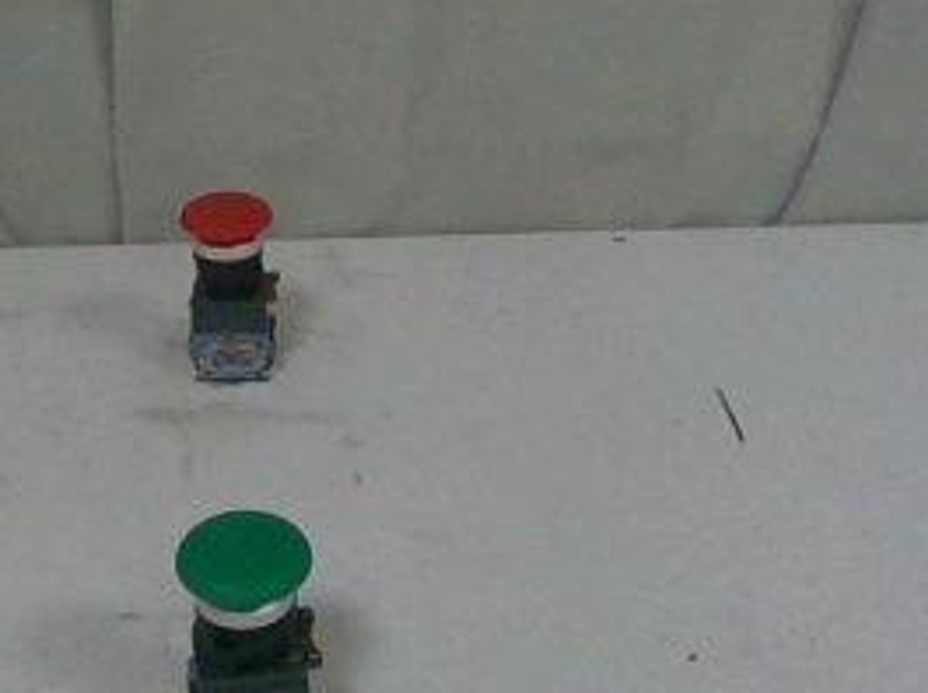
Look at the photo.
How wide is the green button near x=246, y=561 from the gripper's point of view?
3.8 centimeters
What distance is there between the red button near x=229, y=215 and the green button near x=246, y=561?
21.0 centimeters
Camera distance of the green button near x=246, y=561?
39.4 centimeters
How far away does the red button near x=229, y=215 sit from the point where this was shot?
57.2 centimeters
